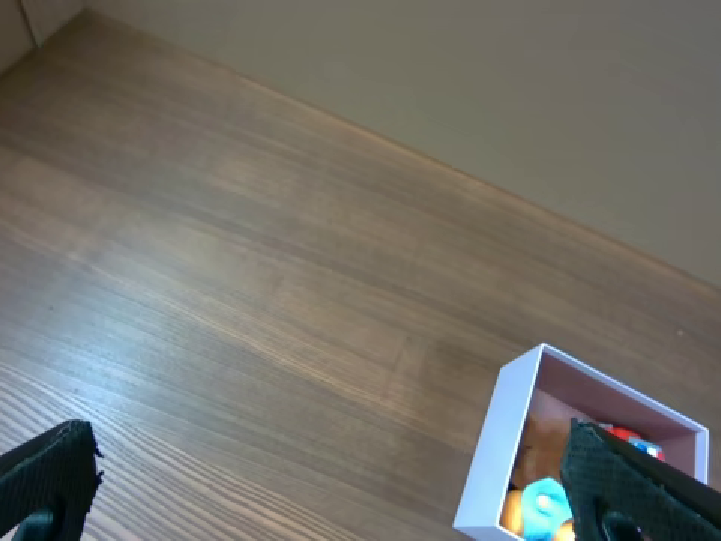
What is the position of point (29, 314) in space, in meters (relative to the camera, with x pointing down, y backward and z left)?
(0.047, -0.493, 0.350)

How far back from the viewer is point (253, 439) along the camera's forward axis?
0.49 meters

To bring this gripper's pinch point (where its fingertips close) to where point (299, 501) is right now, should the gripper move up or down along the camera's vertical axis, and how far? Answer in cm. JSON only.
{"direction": "down", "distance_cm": 19.2}

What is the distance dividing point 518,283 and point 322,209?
0.924ft

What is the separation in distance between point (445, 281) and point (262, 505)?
343mm

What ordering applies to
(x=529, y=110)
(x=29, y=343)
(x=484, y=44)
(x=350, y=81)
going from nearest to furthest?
(x=29, y=343), (x=484, y=44), (x=529, y=110), (x=350, y=81)

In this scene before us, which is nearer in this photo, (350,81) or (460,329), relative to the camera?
(460,329)

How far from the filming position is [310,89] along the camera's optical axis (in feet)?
2.36

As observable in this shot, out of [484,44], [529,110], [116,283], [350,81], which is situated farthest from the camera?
[350,81]

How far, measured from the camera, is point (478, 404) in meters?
0.57

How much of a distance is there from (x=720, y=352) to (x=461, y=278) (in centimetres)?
37.6

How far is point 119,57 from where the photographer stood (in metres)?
0.70

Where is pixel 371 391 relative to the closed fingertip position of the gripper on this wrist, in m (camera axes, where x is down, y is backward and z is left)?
(0.101, -0.449, -0.018)

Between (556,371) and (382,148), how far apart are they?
39.1 cm

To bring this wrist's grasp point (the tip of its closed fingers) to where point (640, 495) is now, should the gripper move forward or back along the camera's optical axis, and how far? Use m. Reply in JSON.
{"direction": "back", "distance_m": 0.021}

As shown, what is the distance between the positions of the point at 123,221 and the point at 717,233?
0.78m

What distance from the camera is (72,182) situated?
58.1 cm

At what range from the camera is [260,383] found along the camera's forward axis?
51.9 cm

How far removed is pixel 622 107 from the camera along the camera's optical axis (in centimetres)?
58.9

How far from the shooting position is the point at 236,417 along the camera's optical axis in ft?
1.63

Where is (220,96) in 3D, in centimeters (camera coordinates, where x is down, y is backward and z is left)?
(-25.5, -70.5, 20.7)

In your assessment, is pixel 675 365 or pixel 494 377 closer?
pixel 494 377

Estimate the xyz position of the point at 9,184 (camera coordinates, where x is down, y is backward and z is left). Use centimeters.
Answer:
(-10.4, -55.9, 42.2)

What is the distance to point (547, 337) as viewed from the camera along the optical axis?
2.082ft

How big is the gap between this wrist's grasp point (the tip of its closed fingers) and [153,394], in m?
0.45

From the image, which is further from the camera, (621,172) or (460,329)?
(621,172)

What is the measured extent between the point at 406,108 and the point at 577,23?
0.766ft
